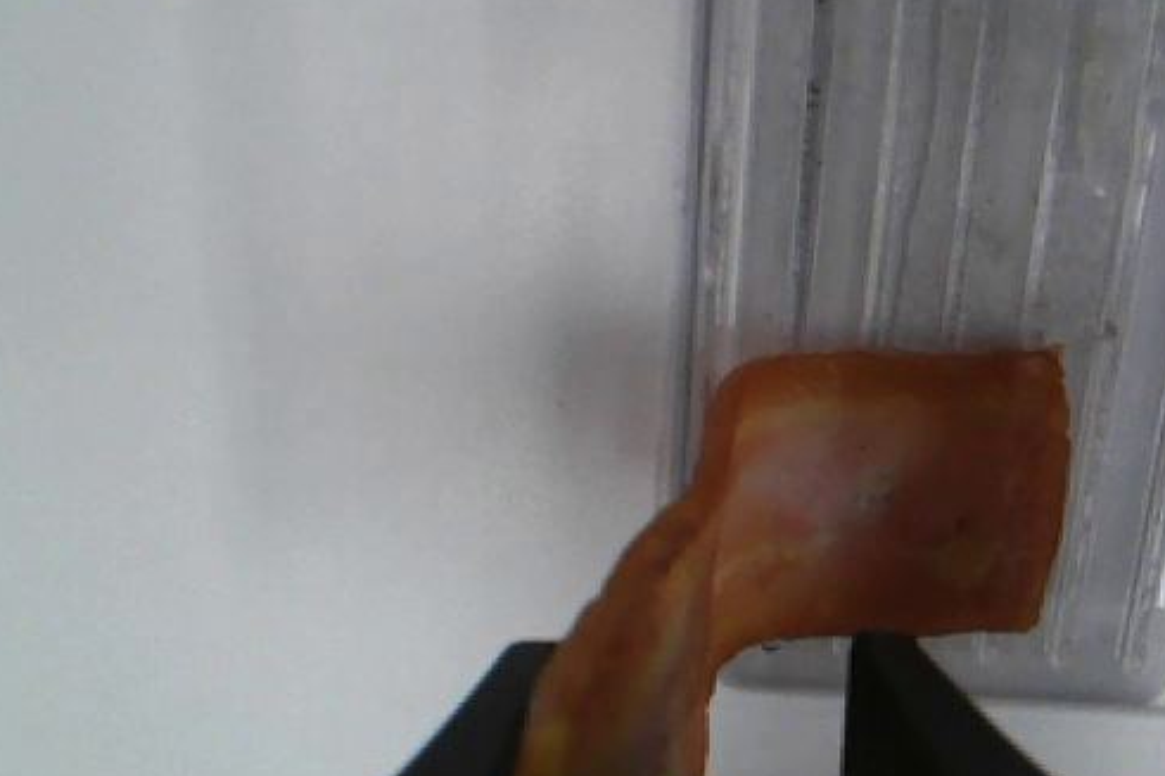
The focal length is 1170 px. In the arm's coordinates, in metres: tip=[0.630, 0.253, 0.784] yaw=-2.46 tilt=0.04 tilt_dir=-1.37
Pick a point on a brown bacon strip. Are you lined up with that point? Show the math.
Brown bacon strip: at (895, 490)
Going straight down, the gripper lands at: (687, 510)
Error right in the image: about 0.029 m
Error up in the image: about 0.006 m
Image right, in the arm's axes = (cos(yaw), sin(yaw)) = (cos(-2.46), sin(-2.46)) = (-0.777, -0.630)
Image up, in the arm's axes = (-sin(yaw), cos(yaw)) = (0.630, -0.777)
Move = error right * image right + error up * image up = 0.029 * (-0.777, -0.630) + 0.006 * (0.630, -0.777) = (-0.019, -0.023) m
New position = tip + move = (0.630, 0.253) + (-0.019, -0.023) = (0.611, 0.230) m
Distance to move = sqrt((-0.019)^2 + (-0.023)^2) = 0.030 m
Lined up (within 0.02 m)? 0.030 >= 0.02, so no
